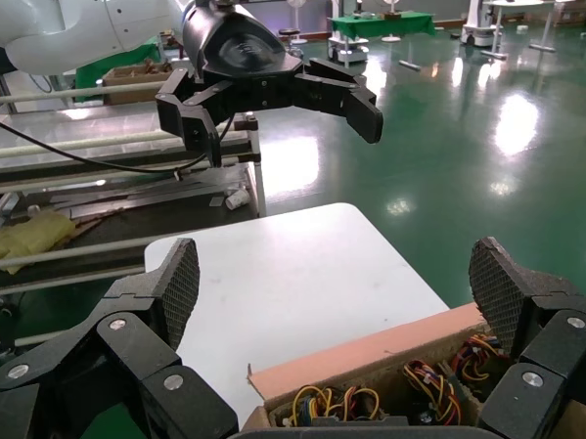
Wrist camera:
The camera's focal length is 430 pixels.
- Can you see whether pixel (293, 420) or pixel (52, 225) is farther from the camera?
A: pixel (293, 420)
B: pixel (52, 225)
- B
- Can you see whether pixel (0, 255) or pixel (225, 417) is farther from the camera?
A: pixel (0, 255)
B: pixel (225, 417)
- A
- Can you see whether pixel (564, 334) or pixel (101, 250) is farther from the camera?
A: pixel (101, 250)
B: pixel (564, 334)
- A
